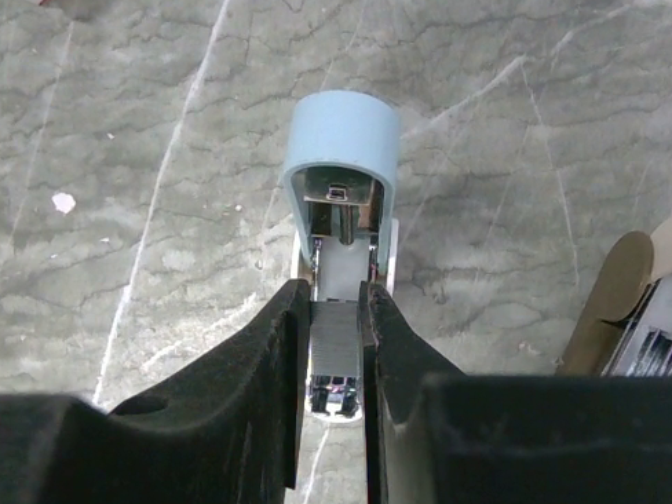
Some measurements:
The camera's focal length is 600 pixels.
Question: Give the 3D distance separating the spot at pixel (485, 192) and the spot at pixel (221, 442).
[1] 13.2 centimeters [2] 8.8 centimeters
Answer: 1

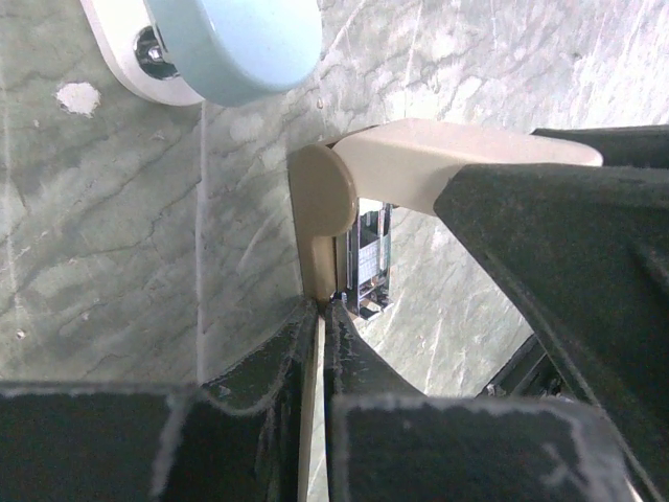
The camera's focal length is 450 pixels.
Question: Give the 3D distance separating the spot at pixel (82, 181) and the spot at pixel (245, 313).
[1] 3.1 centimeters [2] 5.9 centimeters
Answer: 2

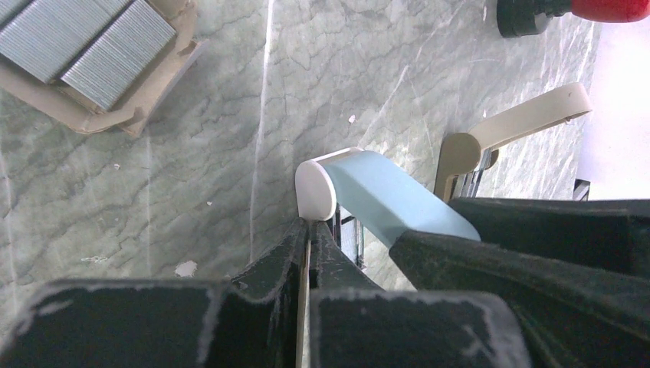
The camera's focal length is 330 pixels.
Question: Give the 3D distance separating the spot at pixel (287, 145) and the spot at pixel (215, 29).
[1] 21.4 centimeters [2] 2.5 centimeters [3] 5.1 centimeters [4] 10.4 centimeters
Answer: 3

